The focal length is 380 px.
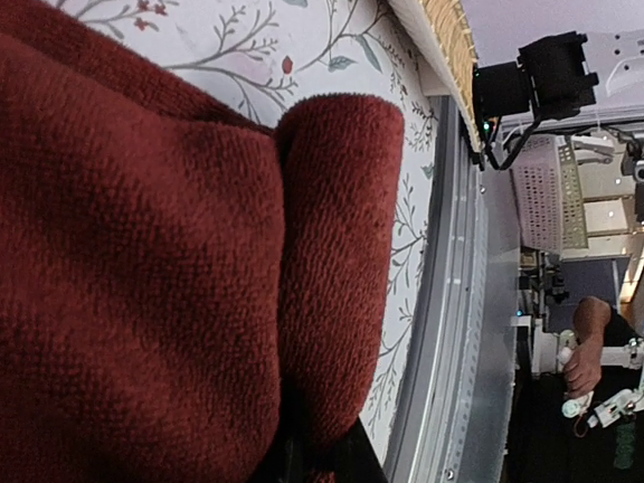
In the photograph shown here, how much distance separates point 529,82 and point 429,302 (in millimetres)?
279

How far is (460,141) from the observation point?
332 mm

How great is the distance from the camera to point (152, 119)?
0.218ft

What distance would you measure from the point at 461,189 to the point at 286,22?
241 millimetres

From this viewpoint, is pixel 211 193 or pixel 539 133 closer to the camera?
pixel 211 193

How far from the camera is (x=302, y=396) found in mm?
78

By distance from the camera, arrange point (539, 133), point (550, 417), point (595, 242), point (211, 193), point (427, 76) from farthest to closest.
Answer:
point (595, 242) > point (550, 417) > point (539, 133) > point (427, 76) > point (211, 193)

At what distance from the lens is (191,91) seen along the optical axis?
79mm

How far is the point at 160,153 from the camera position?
6.2cm

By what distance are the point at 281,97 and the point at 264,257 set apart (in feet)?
0.237

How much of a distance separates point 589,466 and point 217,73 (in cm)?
99.2

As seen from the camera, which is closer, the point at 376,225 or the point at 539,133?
the point at 376,225

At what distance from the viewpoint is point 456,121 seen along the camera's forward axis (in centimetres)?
32.9

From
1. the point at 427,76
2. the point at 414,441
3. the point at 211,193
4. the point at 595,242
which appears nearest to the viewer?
the point at 211,193

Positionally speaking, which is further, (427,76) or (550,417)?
(550,417)

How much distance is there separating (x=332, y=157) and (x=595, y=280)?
158.06 inches

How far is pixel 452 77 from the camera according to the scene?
19.7 centimetres

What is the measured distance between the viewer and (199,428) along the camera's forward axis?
6.0 cm

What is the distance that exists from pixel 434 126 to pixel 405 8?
0.112 m

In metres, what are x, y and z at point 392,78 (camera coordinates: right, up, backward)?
(0.042, 0.095, -0.208)

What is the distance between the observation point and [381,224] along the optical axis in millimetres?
83

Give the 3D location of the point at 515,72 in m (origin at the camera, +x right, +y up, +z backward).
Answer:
(0.216, 0.187, -0.357)

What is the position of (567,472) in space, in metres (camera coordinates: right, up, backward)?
(0.562, -0.530, -0.638)
